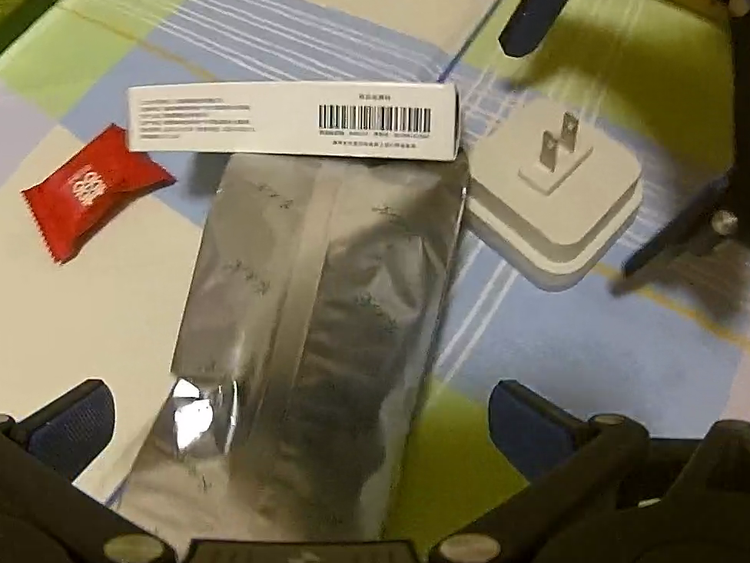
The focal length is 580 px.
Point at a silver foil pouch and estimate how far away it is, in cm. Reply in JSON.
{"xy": [321, 311], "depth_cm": 16.4}
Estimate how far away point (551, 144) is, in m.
0.196
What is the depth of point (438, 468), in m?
0.180
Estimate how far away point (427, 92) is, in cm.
17.8
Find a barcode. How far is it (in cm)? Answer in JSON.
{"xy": [375, 118], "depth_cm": 18.4}
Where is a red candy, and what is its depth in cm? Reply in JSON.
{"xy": [91, 187], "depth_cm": 24.9}
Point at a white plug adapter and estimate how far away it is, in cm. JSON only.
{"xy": [556, 203], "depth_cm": 19.1}
